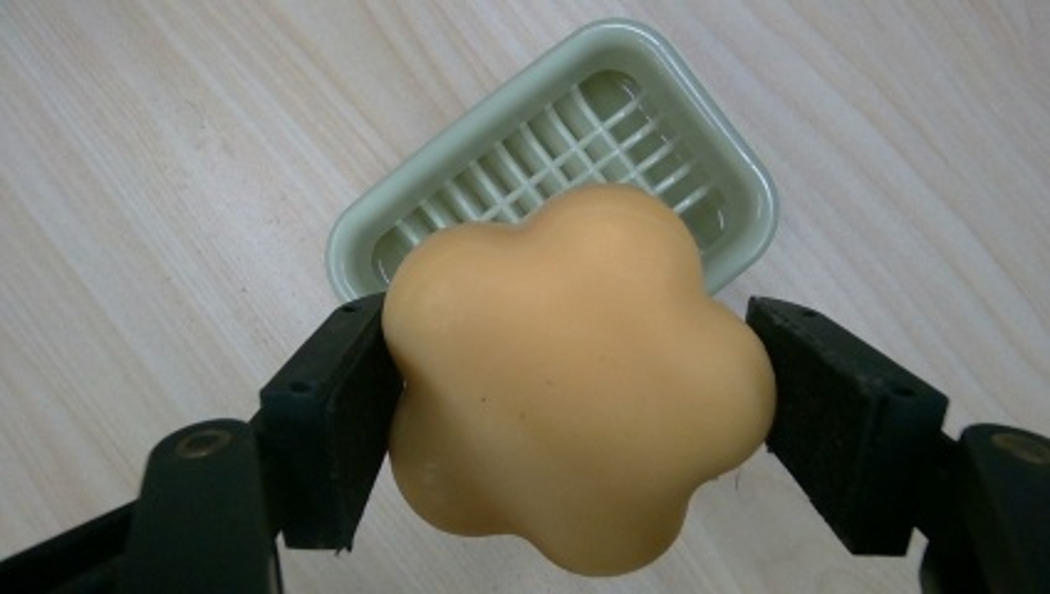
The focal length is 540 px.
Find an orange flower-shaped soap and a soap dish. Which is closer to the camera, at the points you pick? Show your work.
Orange flower-shaped soap: pixel (588, 399), depth ≈ 7.5 cm
Soap dish: pixel (603, 117), depth ≈ 17.3 cm
Depths: 7.5 < 17.3
Answer: orange flower-shaped soap
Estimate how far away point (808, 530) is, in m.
0.19
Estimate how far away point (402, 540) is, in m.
0.19
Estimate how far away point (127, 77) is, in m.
0.20
